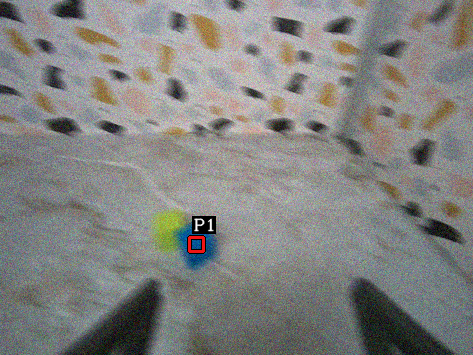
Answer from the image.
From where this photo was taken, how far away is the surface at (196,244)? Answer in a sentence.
The surface at (196,244) has a depth from the camera of 19.9 centimetres.
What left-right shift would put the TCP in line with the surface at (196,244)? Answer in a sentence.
The lateral shift required before the jaws line up with the surface at (196,244) is 5.9 centimetres to the left.
